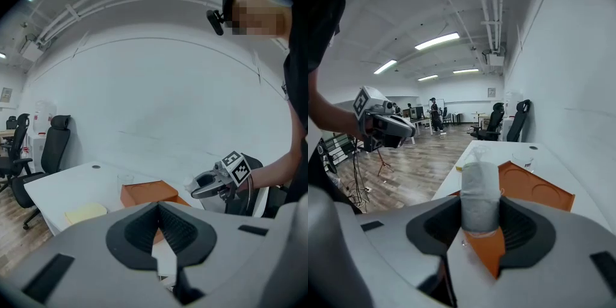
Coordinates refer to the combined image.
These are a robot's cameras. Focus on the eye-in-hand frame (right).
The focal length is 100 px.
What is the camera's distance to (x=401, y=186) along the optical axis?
1.457 m

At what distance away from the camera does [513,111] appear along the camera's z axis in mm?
1330

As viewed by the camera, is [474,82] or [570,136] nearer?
[570,136]

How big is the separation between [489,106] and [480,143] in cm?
491.9

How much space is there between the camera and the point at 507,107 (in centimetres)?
137.5

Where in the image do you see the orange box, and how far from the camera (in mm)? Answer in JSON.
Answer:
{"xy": [533, 188], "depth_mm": 213}

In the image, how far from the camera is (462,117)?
555.5 cm

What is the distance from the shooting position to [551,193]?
7.05 inches

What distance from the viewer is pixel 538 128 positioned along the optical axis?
0.707 meters

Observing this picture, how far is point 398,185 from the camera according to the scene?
4.859ft

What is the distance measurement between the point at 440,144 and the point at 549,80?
284.4 cm

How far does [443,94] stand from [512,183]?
6.364 meters

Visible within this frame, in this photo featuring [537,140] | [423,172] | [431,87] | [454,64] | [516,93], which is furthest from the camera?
[431,87]

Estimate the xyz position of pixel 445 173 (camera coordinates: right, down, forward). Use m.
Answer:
(-0.291, 0.340, 1.678)

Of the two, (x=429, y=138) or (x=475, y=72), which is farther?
(x=475, y=72)

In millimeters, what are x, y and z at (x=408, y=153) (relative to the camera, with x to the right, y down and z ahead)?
(-1478, -10, 2584)

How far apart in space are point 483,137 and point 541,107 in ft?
4.316

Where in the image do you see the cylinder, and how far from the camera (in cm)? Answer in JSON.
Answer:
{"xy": [479, 196], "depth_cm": 8.0}

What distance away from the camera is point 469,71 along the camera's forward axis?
3552 millimetres
